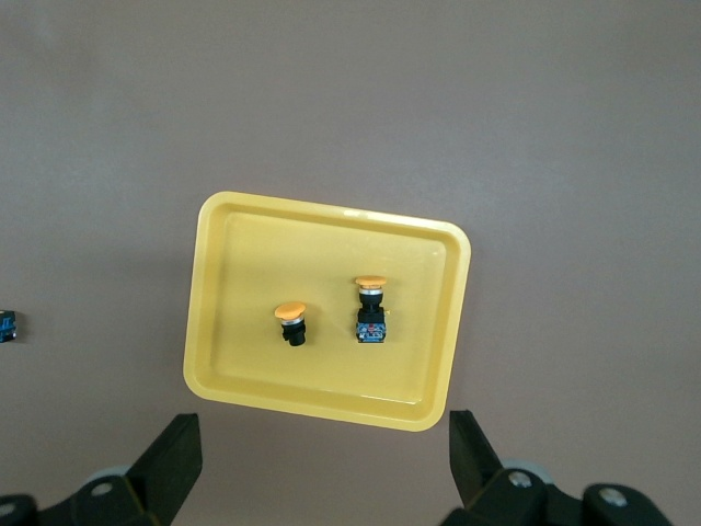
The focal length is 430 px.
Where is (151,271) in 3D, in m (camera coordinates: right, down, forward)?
(-0.264, 0.008, 0.553)

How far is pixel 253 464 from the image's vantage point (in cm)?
57.0

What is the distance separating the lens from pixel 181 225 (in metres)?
0.55

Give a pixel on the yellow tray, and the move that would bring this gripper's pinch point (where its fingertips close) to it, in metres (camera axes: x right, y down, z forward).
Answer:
[208,329], offset (-0.176, 0.024, 0.383)

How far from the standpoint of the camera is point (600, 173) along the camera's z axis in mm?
514

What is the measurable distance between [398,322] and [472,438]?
16.55 inches

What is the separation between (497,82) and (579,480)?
519 mm

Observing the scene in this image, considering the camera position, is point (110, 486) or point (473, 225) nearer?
point (110, 486)

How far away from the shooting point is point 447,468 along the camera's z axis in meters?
0.56

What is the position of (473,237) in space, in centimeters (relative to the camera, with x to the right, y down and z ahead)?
(15.1, -3.4, 52.9)

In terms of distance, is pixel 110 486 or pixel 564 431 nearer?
pixel 110 486

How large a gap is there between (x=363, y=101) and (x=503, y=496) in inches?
19.48

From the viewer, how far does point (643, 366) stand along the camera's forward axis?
1.746 feet

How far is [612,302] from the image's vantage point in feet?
1.73

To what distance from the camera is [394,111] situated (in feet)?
1.71

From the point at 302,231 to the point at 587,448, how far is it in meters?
0.46

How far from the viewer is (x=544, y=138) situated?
51.4 cm
